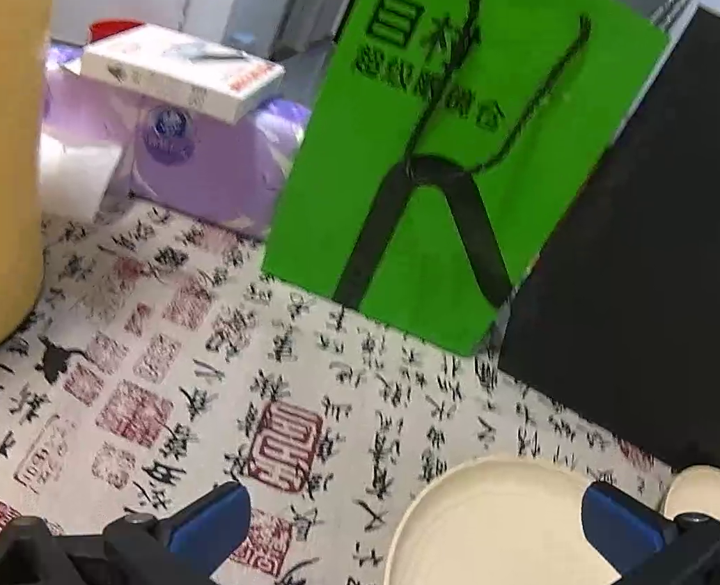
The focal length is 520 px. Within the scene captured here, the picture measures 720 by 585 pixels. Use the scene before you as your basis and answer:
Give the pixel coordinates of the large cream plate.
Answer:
(712, 501)

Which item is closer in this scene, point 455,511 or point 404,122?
point 455,511

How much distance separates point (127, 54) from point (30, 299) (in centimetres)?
18.8

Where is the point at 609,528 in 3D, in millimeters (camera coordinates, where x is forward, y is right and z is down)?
(106, 60, 56)

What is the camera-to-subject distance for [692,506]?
1.117 feet

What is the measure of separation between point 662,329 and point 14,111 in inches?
17.03

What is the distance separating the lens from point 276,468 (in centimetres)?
27.4

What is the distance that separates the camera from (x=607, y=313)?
13.77 inches

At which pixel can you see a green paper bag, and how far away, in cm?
(455,160), 32.4 cm

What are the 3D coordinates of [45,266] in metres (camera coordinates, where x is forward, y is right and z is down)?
(0.322, -0.224, -0.025)

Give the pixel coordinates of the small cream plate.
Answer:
(489, 543)

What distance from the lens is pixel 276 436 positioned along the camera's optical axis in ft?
0.954

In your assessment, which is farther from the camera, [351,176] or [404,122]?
[351,176]

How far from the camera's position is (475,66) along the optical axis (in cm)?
28.9

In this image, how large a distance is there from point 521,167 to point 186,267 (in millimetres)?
246

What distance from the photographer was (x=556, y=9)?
0.849 feet

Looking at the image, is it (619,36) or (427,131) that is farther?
(427,131)

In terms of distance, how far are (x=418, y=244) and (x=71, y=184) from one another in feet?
0.876

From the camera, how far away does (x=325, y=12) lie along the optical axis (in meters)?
3.933

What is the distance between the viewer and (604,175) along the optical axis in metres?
0.333
